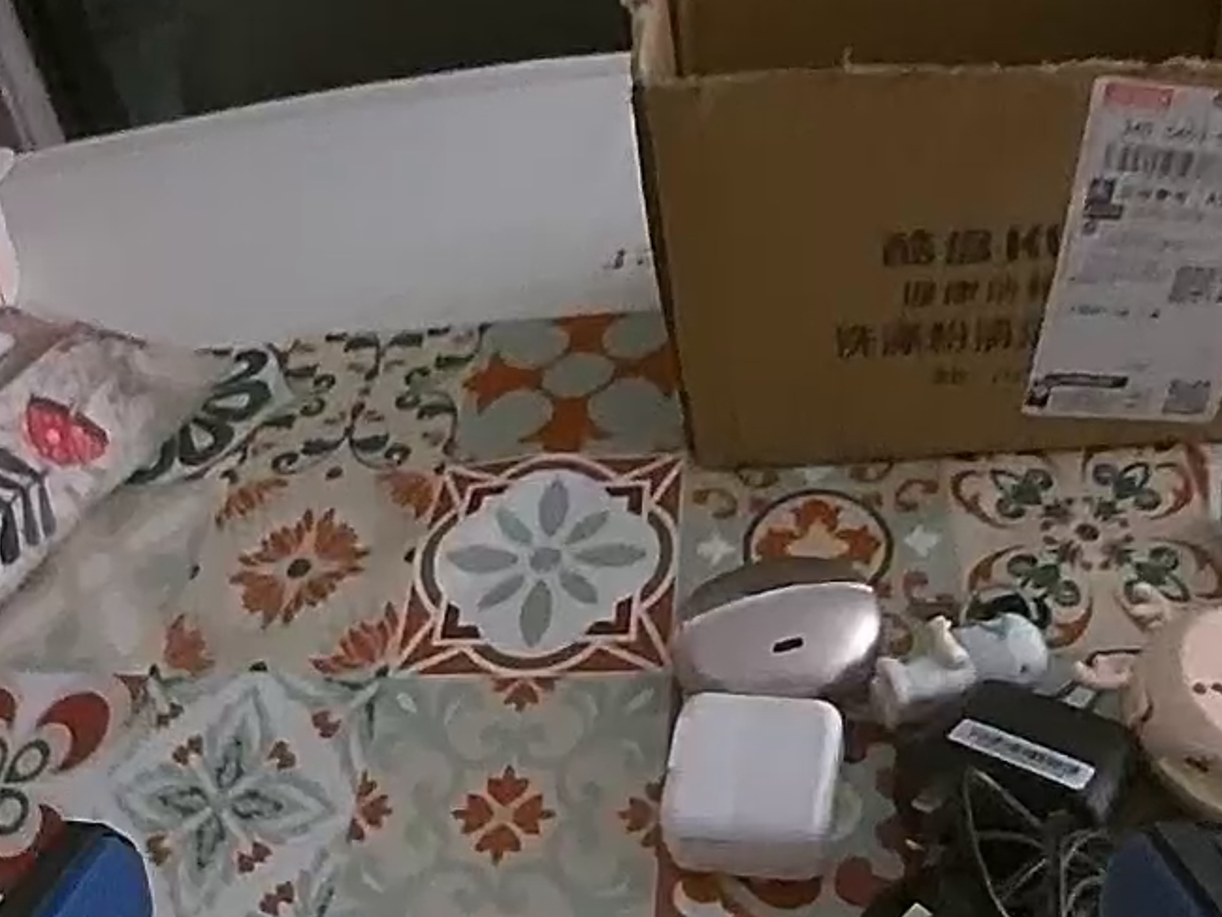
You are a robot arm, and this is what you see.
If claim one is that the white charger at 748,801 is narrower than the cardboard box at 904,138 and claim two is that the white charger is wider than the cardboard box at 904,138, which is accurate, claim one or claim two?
claim one
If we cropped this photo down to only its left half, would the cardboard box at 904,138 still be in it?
no
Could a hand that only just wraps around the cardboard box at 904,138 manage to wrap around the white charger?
yes
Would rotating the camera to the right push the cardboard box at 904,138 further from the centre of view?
no
